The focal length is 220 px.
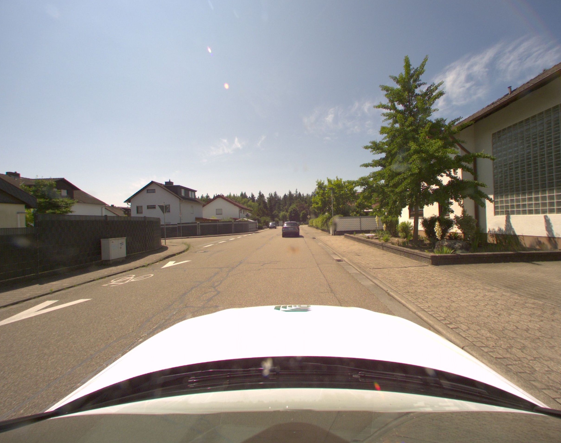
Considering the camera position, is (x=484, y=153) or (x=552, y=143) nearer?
(x=552, y=143)

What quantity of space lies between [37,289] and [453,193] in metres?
14.6

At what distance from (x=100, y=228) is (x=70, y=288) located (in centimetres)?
409

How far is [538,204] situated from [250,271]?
11818 millimetres

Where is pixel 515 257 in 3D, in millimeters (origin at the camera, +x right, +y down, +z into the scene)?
(7194, 1097, 6558)

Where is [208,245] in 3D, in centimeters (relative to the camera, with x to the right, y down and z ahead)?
(-509, 171, 1625)

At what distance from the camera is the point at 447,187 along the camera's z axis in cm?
966

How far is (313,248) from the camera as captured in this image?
12.3 meters

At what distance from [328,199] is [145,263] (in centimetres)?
2012

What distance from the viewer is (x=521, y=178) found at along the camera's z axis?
365 inches

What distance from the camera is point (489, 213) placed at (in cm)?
1090

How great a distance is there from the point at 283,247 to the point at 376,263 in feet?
21.7

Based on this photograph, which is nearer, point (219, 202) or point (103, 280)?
point (103, 280)

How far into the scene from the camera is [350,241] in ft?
49.7

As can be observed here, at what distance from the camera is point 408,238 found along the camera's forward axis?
40.1 ft

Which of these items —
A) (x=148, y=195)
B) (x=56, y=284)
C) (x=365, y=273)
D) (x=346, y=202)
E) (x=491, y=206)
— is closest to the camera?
(x=365, y=273)

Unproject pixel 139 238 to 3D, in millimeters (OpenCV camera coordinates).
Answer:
(-7209, 861, 11771)

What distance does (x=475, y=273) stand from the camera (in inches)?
215

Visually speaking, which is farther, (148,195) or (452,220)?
(148,195)

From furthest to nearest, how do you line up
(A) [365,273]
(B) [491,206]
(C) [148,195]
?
1. (C) [148,195]
2. (B) [491,206]
3. (A) [365,273]

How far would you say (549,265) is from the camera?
584 centimetres

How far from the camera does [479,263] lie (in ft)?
21.3

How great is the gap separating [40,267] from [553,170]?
18.0m
